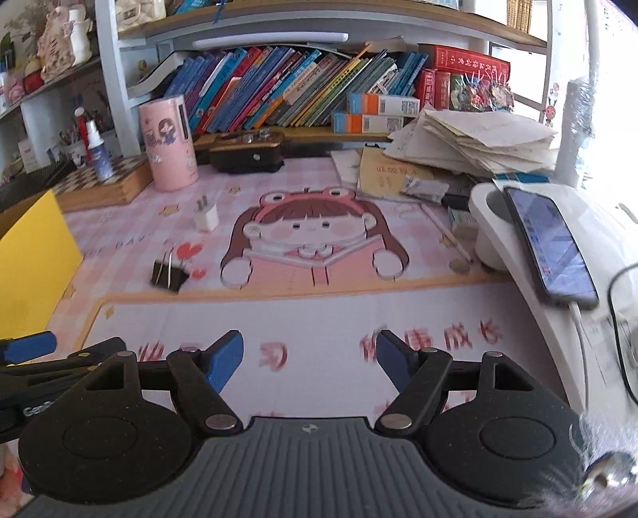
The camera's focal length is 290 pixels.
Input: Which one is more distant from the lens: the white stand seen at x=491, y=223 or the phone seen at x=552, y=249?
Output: white stand
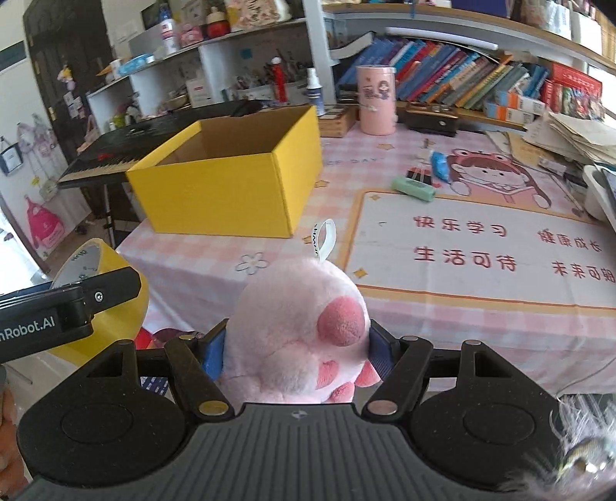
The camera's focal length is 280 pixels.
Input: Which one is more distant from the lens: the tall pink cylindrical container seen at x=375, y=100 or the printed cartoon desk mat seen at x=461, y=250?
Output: tall pink cylindrical container
